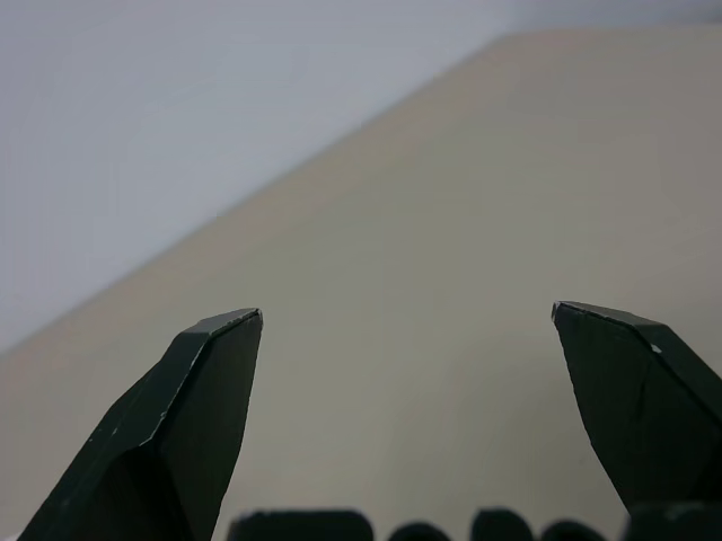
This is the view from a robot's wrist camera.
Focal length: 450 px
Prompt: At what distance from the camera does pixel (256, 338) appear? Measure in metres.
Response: About 0.098 m.

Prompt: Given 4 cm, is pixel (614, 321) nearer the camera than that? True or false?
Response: false

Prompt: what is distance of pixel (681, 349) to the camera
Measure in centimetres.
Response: The depth is 7.0 cm.

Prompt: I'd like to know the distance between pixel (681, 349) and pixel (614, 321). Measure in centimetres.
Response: That's roughly 1.2 cm.

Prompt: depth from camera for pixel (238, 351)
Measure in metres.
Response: I'd estimate 0.086 m.

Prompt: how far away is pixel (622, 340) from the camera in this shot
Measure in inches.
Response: 3.1 in or so.

